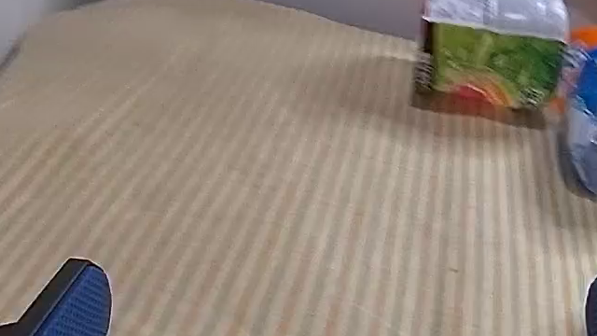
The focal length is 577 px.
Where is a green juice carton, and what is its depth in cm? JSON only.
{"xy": [489, 63], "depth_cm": 35.0}
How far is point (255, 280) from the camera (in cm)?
23.9
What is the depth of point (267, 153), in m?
0.31
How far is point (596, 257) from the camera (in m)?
0.28
